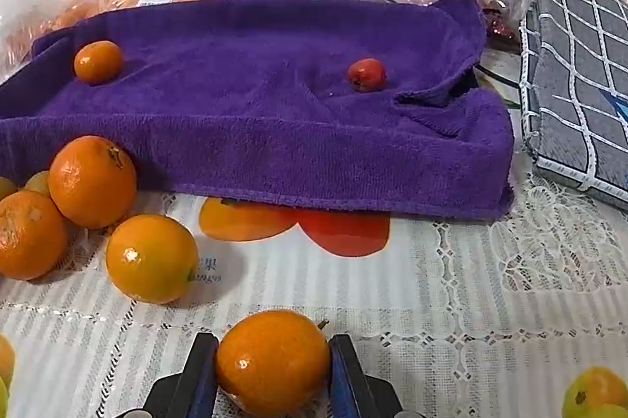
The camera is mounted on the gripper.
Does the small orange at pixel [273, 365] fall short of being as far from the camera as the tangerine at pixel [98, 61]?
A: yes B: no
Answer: A
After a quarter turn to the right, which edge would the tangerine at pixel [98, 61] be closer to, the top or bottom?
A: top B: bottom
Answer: A
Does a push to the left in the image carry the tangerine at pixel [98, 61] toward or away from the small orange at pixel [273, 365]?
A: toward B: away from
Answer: B
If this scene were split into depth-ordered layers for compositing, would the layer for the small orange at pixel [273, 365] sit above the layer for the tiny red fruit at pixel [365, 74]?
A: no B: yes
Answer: B
